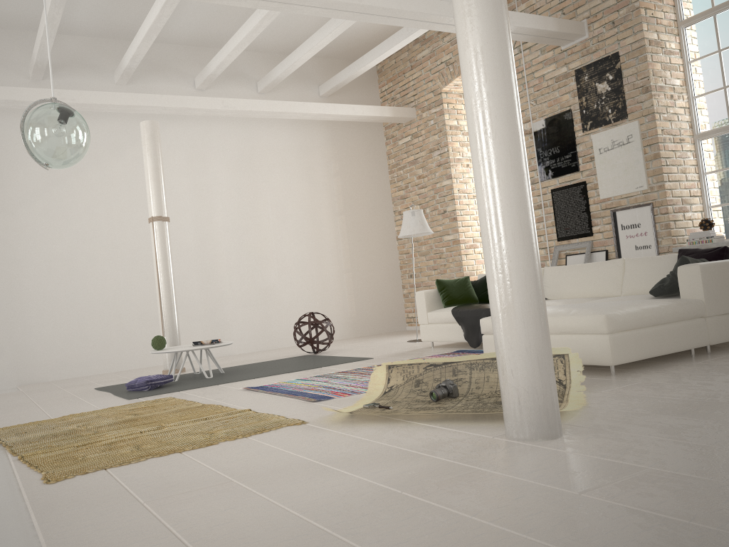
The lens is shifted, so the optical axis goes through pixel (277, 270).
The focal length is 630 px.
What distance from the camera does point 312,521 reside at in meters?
2.07

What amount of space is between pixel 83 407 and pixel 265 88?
6.29 m

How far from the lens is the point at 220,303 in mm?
9590

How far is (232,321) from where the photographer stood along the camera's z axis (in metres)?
9.66

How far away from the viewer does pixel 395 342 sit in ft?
28.3

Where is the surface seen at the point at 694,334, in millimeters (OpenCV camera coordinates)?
(2971, 456, 4517)

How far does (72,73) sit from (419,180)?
561 centimetres

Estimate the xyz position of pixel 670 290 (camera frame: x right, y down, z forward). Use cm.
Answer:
(305, 16, 493)

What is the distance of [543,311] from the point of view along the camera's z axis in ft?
9.19

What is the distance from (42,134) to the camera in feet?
15.3

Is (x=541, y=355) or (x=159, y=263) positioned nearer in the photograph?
(x=541, y=355)

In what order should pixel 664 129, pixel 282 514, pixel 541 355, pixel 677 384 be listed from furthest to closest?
pixel 664 129
pixel 677 384
pixel 541 355
pixel 282 514

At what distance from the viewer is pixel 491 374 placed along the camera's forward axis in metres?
4.13

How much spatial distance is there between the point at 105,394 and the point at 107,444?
103 inches

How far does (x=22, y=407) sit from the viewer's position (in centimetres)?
589

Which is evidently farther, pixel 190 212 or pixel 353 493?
pixel 190 212

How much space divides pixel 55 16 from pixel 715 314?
22.4 feet

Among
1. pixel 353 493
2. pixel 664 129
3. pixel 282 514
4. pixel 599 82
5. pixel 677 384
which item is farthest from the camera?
pixel 599 82

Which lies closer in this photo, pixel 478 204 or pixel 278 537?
pixel 278 537

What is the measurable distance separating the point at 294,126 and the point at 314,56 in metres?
1.32

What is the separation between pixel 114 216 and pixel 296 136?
3333 millimetres

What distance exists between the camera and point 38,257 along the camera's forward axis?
8.50 metres

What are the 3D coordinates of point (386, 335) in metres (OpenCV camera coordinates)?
(1.78, 1.05, 10.33)
